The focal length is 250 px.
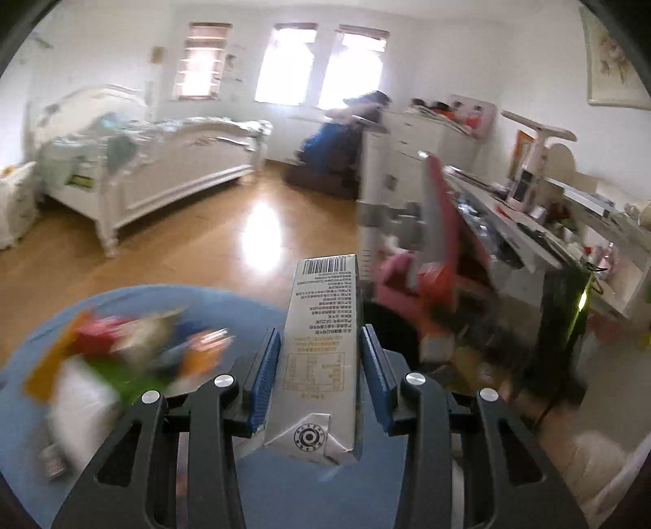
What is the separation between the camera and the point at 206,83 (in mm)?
2781

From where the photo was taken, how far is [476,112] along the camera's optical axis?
5.792 ft

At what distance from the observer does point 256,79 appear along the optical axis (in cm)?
287.8

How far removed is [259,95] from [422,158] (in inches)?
142.97

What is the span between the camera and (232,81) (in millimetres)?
2894

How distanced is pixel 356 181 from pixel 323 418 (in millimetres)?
2900

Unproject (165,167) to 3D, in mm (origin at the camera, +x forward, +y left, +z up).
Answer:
(1344, 1042, 693)

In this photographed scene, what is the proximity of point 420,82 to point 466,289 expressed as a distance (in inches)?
119.69

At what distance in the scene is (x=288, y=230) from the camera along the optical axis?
5.979 ft

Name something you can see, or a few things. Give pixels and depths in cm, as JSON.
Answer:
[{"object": "tall pale drink carton", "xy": [321, 350], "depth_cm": 11.0}, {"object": "blue table", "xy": [195, 301], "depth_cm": 31.0}]

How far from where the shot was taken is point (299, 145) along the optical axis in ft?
10.576

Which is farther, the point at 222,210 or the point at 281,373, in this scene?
the point at 222,210

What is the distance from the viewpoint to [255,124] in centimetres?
219.1

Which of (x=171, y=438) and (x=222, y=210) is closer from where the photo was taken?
(x=171, y=438)

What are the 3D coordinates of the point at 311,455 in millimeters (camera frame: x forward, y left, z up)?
(77, 4, -71)

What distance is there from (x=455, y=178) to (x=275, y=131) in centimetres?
312.0

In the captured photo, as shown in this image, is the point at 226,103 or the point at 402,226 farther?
the point at 226,103

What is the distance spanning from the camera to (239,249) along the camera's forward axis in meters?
1.486
